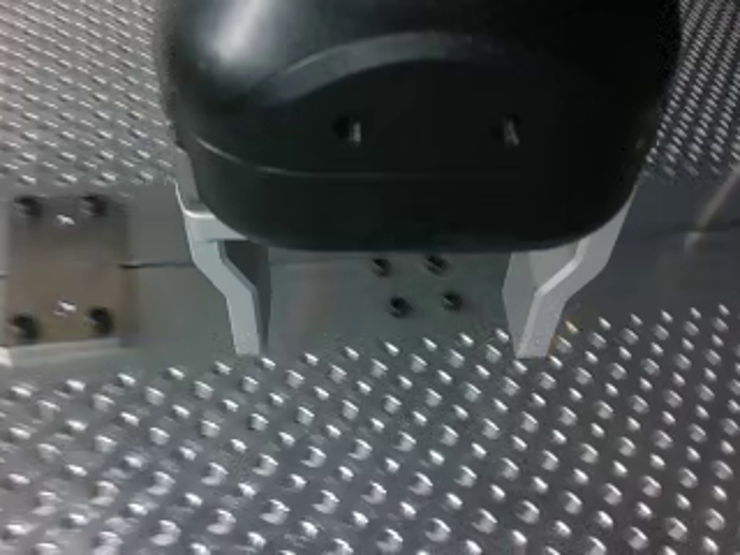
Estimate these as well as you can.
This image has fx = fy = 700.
(1) Next: the point at (206, 470) or the point at (341, 338), which is closer to the camera?
Solution: The point at (206, 470).
(2) Can you tell me whether the point at (715, 278) or the point at (139, 271) is closer to the camera?
Solution: The point at (139, 271).
(3) Please give distance of the point at (139, 271) from the point at (722, 366).
Solution: 29.7 cm.
(4) is the point at (722, 366) further away than 60 cm from cam
Yes or no?
Solution: No.
(5) Estimate the real-world distance between the point at (93, 112) and the point at (206, 470).
Solution: 25.4 cm.
